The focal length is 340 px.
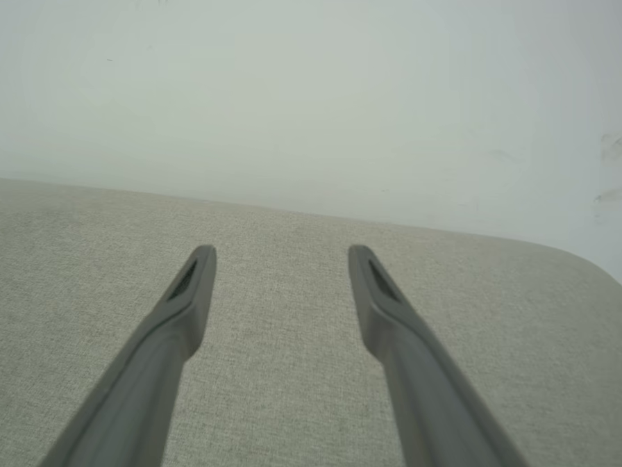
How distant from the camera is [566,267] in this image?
432 mm

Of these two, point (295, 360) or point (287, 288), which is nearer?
point (295, 360)

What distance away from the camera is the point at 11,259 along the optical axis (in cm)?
30.1

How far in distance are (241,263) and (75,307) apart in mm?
150

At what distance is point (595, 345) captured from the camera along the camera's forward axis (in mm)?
315

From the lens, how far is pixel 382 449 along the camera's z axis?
209mm

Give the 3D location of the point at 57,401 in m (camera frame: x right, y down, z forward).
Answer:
(-0.165, 0.110, 0.201)

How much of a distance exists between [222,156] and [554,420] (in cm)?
55.2

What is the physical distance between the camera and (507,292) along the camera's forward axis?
0.361m

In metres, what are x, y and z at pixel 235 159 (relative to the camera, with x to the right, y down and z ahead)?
(-0.135, -0.133, 0.598)

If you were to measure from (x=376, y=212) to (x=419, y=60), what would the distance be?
25.2cm

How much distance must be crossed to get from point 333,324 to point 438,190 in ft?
1.336

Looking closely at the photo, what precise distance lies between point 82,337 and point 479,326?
1.082ft

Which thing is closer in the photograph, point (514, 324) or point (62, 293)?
point (62, 293)

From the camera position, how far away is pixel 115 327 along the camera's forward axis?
0.252m

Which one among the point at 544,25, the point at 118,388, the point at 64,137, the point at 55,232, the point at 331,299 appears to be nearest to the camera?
the point at 118,388

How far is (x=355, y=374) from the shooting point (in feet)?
0.817

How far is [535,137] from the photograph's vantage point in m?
0.556

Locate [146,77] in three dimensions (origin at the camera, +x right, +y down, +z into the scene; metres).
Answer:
(-0.273, -0.260, 0.537)

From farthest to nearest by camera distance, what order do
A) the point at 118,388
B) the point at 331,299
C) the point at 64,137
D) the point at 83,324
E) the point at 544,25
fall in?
the point at 64,137, the point at 544,25, the point at 331,299, the point at 83,324, the point at 118,388

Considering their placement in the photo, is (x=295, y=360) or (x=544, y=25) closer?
(x=295, y=360)

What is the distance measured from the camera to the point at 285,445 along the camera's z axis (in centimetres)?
20.3

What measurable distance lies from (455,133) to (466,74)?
86 mm
